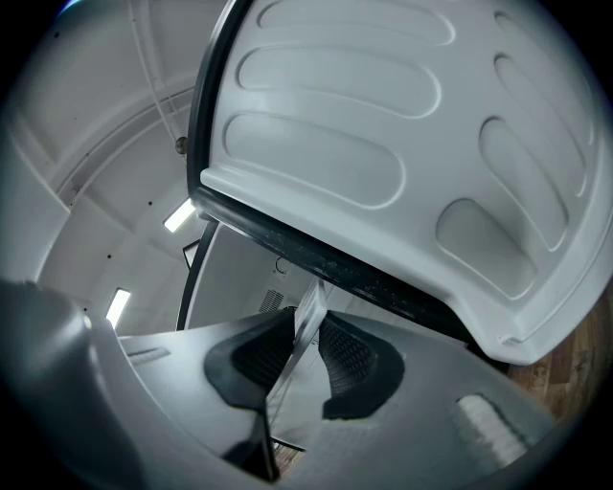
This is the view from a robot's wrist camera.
Q1. Depth-wise, how much farther is the spot at pixel <208, 245> than the spot at pixel <330, 153> in cm? Roughly is fine.
A1. 11 centimeters

Q2. Which object has the greater depth, the spot at pixel <238, 149> or the spot at pixel <393, 271>?
A2. the spot at pixel <238, 149>

Q3. How far is the spot at pixel <393, 271> from the spot at pixel <238, 149> in cm? Roughly is fine.
A3. 14 centimeters

Q4. From the viewpoint of this shot, is the spot at pixel <188, 205> under 300 centimeters away?
A4. yes

Q5. Depth to the spot at pixel <333, 165>, please. [cm] Roughly is fine.
A5. 8 centimeters

Q6. depth of the spot at pixel <412, 302>
[cm] Roughly is fine.
A6. 9 centimeters

